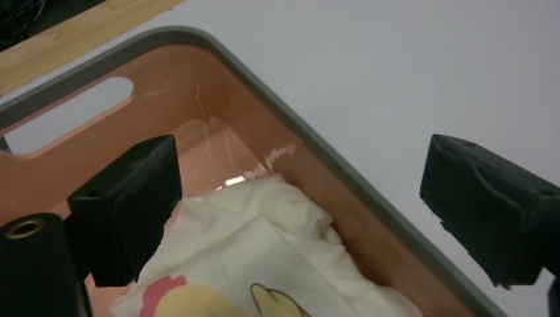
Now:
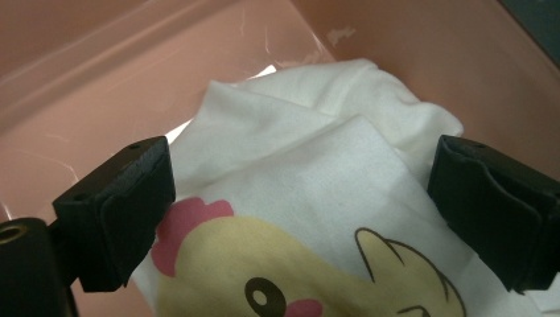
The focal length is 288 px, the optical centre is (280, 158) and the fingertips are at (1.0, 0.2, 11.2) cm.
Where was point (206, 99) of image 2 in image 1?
[180, 211]
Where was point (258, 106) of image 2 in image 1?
[208, 213]
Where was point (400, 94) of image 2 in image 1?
[291, 197]
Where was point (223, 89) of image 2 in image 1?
[190, 203]
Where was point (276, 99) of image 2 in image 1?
[219, 208]
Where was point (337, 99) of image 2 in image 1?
[255, 204]
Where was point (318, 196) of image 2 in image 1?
[231, 267]
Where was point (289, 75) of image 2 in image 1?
[230, 190]
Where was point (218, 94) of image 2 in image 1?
[187, 207]
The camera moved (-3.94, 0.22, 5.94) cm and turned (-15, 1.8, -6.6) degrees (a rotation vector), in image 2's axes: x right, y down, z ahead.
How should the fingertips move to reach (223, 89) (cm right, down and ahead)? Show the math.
Match in image 1: (190, 203)
Lens distortion: small
With the camera's turn undone = (190, 203) rotated by (15, -1.8, 6.6) degrees = (180, 116)
Disparity in x = 180 − 223 = -43 px
Pixels from centre = 180 − 280 = -100 px
Depth = (focal length × move right − pixels from centre × move ahead) / disparity = (288 × (-3.94) − (-100) × 5.94) / (-43) = (-1134.72 − (-594)) / (-43) = -540.72 / (-43) = 12.6 cm
Right of the camera = (x − centre x) × depth / focal length = (223 − 280) × 12.6 / 288 = -2.5 cm
Down from the camera = (y − centre y) × depth / focal length = (89 − 158) × 12.6 / 288 = -3.0 cm
Offset = (right, down, depth) − fingertips = (-2.5, -3.0, 12.6) − (1.0, 0.2, 11.2) = (-3.5, -3.2, 1.4) cm
Would the fingertips close on that exact spot? no
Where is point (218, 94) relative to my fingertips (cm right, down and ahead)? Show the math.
Match in image 1: (187, 207)
Lens distortion: small
With the camera's turn undone = (187, 207) rotated by (15, -1.8, 6.6) degrees = (177, 120)
Disparity in x = 177 − 218 = -41 px
Pixels from centre = 177 − 280 = -103 px
Depth = (focal length × move right − pixels from centre × move ahead) / disparity = (288 × (-3.94) − (-103) × 5.94) / (-41) = (-1134.72 − (-611.82)) / (-41) = -522.9 / (-41) = 12.8 cm
Right of the camera = (x − centre x) × depth / focal length = (218 − 280) × 12.8 / 288 = -2.8 cm
Down from the camera = (y − centre y) × depth / focal length = (94 − 158) × 12.8 / 288 = -2.8 cm
Offset = (right, down, depth) − fingertips = (-2.8, -2.8, 12.8) − (1.0, 0.2, 11.2) = (-3.8, -3.0, 1.6) cm
Would the fingertips close on that exact spot? no
